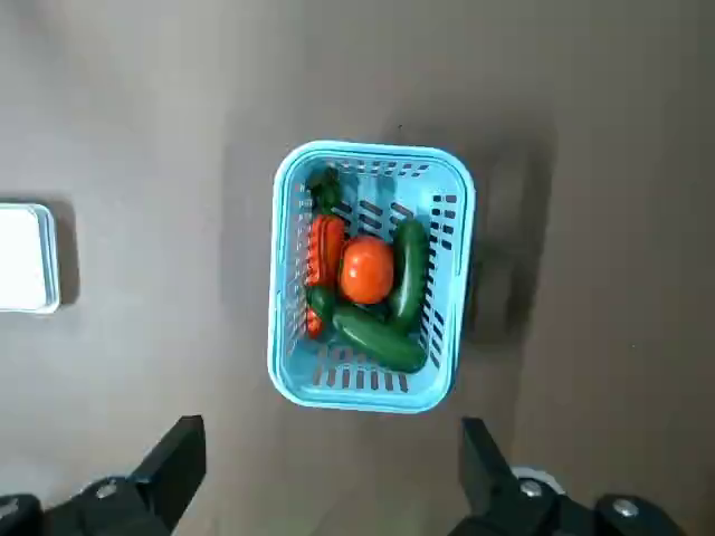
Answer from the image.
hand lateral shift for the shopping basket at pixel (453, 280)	4 inches right.
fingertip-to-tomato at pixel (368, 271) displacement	1 inch right; 0 inches up; 14 inches forward.
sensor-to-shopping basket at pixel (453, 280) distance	17 inches.
